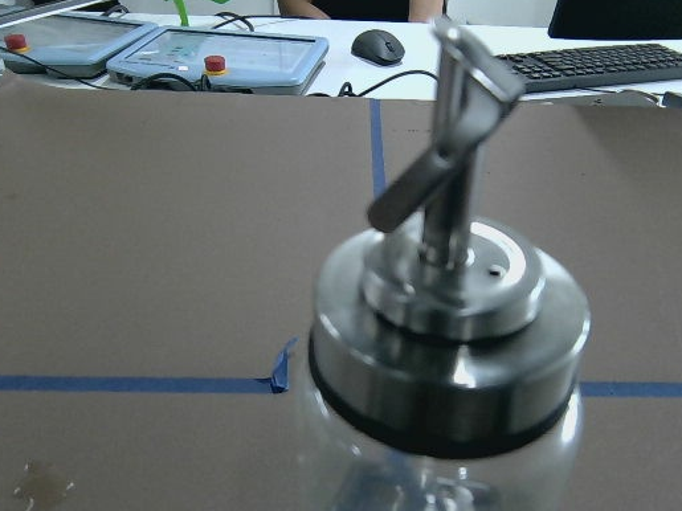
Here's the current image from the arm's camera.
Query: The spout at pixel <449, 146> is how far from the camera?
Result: 12.9 cm.
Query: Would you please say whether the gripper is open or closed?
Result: No gripper fingers are visible in the photo, so I can't tell whether it is open or closed.
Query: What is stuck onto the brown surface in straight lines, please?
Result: Blue tape
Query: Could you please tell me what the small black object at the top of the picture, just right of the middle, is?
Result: A computer mouse
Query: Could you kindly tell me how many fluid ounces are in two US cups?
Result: Two US cups contain 16 US fluid ounces.
